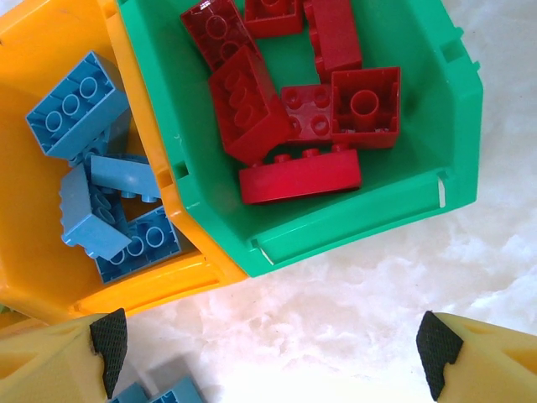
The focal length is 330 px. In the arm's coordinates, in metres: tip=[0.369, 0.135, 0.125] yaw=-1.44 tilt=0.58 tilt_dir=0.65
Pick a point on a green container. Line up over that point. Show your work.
Green container: pixel (420, 180)
Spot straight below the gripper: (327, 270)
Offset right in the picture ≈ 0.049 m
Offset up in the picture ≈ 0.049 m
Picture right, in the arm's axes = (cos(yaw), sin(yaw)) = (cos(-1.44), sin(-1.44)) = (0.130, -0.991)
Picture up, in the arm's axes = (-sin(yaw), cos(yaw)) = (0.991, 0.130)
Move = offset right × picture right + offset up × picture up = 0.049 × (0.130, -0.991) + 0.049 × (0.991, 0.130) = (0.055, -0.042) m
Target = tip + move = (0.369, 0.135) + (0.055, -0.042) = (0.424, 0.093) m
Distance to move = √(0.055² + (-0.042)²) = 0.069 m
Lined up to begin with (within 0.02 m)? 0.069 ≥ 0.02, so no
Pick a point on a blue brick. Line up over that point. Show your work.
Blue brick: pixel (129, 175)
Spot straight below the gripper: (327, 270)
Offset right in the picture ≈ -0.113 m
Offset up in the picture ≈ 0.058 m
Picture right, in the arm's axes = (cos(yaw), sin(yaw)) = (cos(-1.44), sin(-1.44)) = (0.130, -0.991)
Picture up, in the arm's axes = (-sin(yaw), cos(yaw)) = (0.991, 0.130)
Move = offset right × picture right + offset up × picture up = -0.113 × (0.130, -0.991) + 0.058 × (0.991, 0.130) = (0.043, 0.120) m
Target = tip + move = (0.369, 0.135) + (0.043, 0.120) = (0.412, 0.255) m
Distance to move = √(0.043² + 0.120²) = 0.127 m
Lined up to begin with (within 0.02 m)? 0.127 ≥ 0.02, so no
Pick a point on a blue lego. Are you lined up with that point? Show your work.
Blue lego: pixel (86, 102)
Spot straight below the gripper: (327, 270)
Offset right in the picture ≈ -0.139 m
Offset up in the picture ≈ 0.104 m
Picture right, in the arm's axes = (cos(yaw), sin(yaw)) = (cos(-1.44), sin(-1.44)) = (0.130, -0.991)
Picture up, in the arm's axes = (-sin(yaw), cos(yaw)) = (0.991, 0.130)
Move = offset right × picture right + offset up × picture up = -0.139 × (0.130, -0.991) + 0.104 × (0.991, 0.130) = (0.085, 0.151) m
Target = tip + move = (0.369, 0.135) + (0.085, 0.151) = (0.454, 0.286) m
Distance to move = √(0.085² + 0.151²) = 0.173 m
Lined up (within 0.02 m)? 0.173 ≥ 0.02, so no
